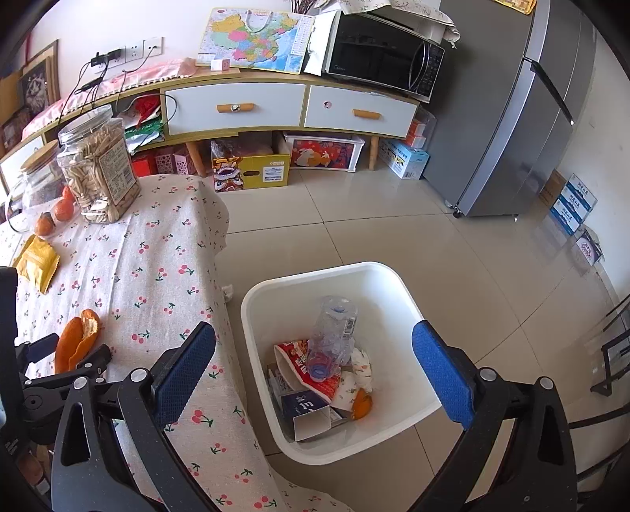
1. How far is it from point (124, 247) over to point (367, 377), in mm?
452mm
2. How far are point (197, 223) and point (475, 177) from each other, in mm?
1032mm
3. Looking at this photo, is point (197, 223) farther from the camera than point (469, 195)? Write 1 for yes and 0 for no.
0
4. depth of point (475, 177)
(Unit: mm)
826mm
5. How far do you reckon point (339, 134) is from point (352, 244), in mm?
504mm
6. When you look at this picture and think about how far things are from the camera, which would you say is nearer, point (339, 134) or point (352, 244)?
point (352, 244)
